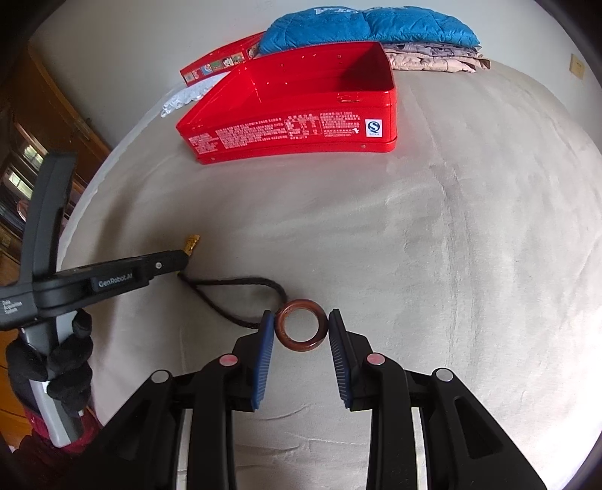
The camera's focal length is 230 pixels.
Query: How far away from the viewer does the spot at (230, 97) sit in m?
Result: about 0.300m
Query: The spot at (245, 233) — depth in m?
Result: about 0.197m
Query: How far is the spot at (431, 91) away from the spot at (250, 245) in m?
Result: about 0.344m
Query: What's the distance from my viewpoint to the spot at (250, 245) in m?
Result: about 0.190m
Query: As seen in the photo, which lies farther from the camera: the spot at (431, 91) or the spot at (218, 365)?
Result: the spot at (431, 91)
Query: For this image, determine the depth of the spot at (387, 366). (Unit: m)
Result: about 0.068m
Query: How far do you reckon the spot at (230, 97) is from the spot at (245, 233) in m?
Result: about 0.270m
